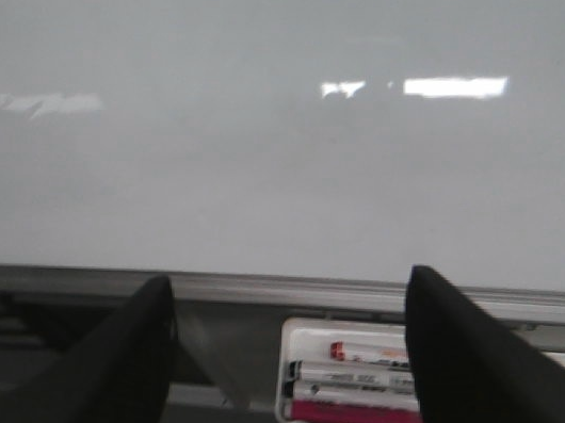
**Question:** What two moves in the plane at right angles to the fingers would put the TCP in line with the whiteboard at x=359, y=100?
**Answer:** Right by 3.9 centimeters and up by 0.4 centimeters

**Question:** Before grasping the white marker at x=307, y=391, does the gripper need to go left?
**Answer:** No

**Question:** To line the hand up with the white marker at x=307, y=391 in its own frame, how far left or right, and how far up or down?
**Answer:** Right by 1.5 centimeters and down by 24.4 centimeters

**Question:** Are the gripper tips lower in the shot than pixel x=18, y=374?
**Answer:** No

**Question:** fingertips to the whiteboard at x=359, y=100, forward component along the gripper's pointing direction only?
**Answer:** About 18.2 centimeters

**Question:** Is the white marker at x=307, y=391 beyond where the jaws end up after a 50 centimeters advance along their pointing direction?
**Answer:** No

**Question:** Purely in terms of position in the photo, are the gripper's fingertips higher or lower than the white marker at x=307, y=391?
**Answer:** Higher

